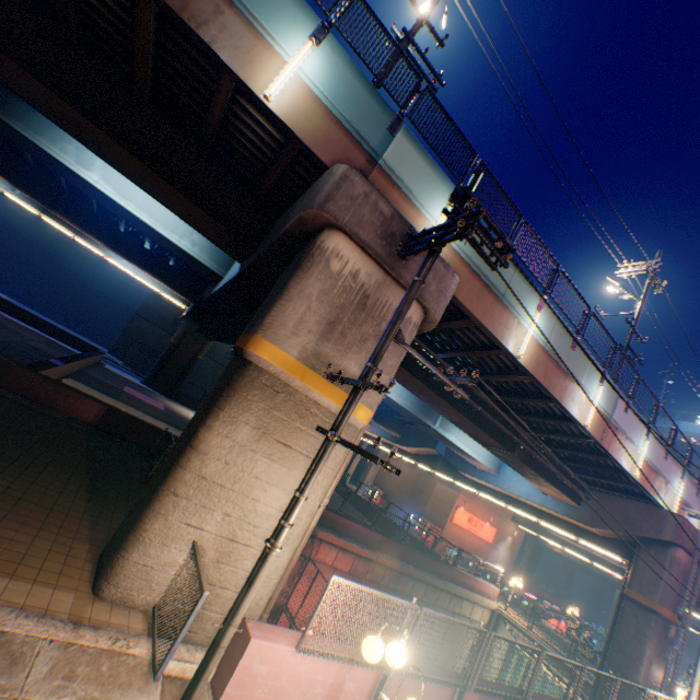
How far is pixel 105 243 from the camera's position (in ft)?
74.7

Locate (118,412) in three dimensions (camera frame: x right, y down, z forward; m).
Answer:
(-8.84, 2.40, 13.38)

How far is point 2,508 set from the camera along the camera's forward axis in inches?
249

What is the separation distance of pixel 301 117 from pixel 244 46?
160cm

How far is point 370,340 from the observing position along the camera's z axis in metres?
7.85

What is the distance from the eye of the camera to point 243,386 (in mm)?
6594

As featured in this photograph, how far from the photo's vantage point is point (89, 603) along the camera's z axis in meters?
5.37

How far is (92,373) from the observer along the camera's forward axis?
2358 centimetres

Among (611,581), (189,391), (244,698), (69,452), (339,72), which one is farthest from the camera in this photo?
(611,581)

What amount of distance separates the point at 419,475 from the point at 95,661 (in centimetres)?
3701

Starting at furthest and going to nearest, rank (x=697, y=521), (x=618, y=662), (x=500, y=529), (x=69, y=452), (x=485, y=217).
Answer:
(x=500, y=529)
(x=697, y=521)
(x=618, y=662)
(x=69, y=452)
(x=485, y=217)

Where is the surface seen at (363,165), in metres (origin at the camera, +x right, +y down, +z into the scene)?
(0.33, -4.48, 8.52)

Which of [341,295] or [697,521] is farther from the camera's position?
[697,521]

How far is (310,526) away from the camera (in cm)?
779

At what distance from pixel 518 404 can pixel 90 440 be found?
16.6 meters

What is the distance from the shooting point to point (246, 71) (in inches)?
280

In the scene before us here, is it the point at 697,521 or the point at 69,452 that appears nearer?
the point at 69,452

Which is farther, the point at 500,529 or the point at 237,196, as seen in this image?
the point at 500,529

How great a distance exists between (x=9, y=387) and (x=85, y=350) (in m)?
22.0

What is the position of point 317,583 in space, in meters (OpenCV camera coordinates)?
(-1.62, 11.71, 17.55)

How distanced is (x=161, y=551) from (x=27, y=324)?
108 ft

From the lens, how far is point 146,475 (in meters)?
11.6

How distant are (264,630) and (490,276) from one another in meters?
10.3
